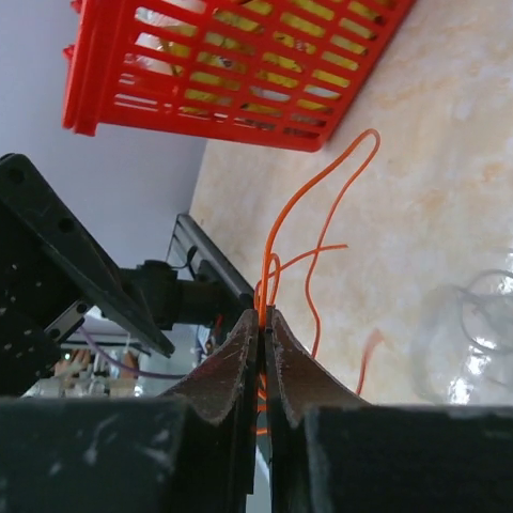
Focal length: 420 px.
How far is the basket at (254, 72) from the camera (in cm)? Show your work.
True size ≈ 24.7 cm
Edge pixels: (68, 75), (367, 75)
Size in the image = 367 - 68 = 299 px
Distance from the camera = focal length × true size / size in the image = 420 × 24.7 / 299 = 34.7 cm
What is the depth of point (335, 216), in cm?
40.8
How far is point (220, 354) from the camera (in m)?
0.10
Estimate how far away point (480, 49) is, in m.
0.29
